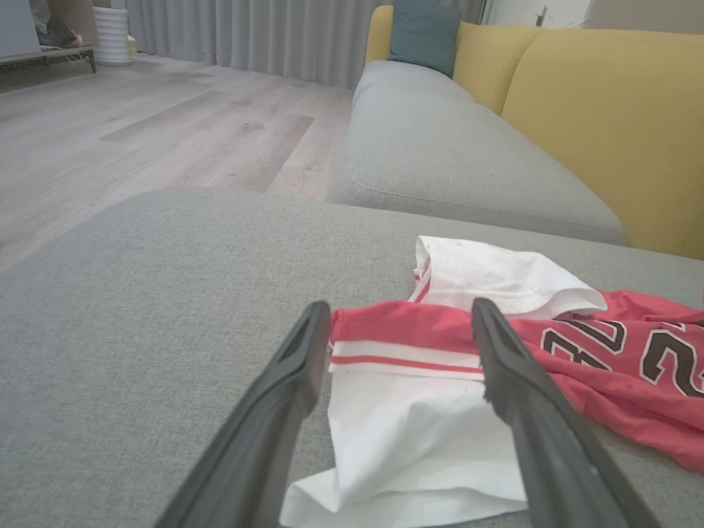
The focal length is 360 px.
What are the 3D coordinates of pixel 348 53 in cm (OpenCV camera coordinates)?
(-2.2, -188.9, 328.4)

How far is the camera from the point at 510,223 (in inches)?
22.99

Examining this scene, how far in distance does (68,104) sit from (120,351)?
2.21 metres

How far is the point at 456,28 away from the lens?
7.734 ft

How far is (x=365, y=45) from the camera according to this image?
10.628 ft

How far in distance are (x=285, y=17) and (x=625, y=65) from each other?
3.17m

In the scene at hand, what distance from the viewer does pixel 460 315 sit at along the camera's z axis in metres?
0.20

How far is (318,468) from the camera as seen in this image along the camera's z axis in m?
0.17

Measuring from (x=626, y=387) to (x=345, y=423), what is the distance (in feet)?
0.55

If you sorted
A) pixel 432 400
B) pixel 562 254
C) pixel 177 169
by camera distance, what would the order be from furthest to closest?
pixel 177 169
pixel 562 254
pixel 432 400

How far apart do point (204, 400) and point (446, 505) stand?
0.14m

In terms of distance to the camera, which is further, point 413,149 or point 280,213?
point 413,149

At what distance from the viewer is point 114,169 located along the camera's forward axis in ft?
4.34

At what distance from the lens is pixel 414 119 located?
910mm

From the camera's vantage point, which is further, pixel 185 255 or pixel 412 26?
pixel 412 26

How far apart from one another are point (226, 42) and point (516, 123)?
301.6 centimetres

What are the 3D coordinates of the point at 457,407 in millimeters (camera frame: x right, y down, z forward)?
(54, 74, 175)

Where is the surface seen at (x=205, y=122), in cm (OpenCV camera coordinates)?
(-72.2, -70.7, 190.5)

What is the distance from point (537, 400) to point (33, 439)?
228mm

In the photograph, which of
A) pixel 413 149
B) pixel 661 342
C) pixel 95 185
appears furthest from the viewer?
pixel 95 185

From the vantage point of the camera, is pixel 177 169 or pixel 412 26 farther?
pixel 412 26

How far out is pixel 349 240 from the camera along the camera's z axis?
35.1 centimetres

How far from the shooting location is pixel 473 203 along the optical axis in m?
0.58
